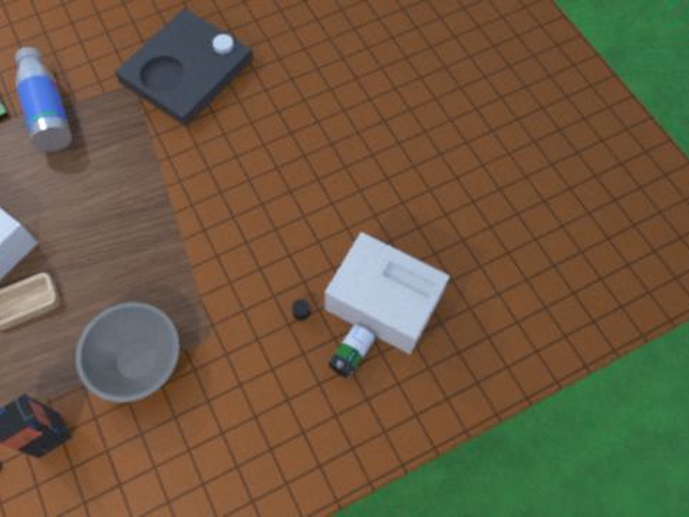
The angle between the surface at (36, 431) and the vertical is 0°.
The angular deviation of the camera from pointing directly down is 24°.
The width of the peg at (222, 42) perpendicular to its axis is 0.025 m.
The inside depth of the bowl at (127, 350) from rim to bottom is 0.034 m.
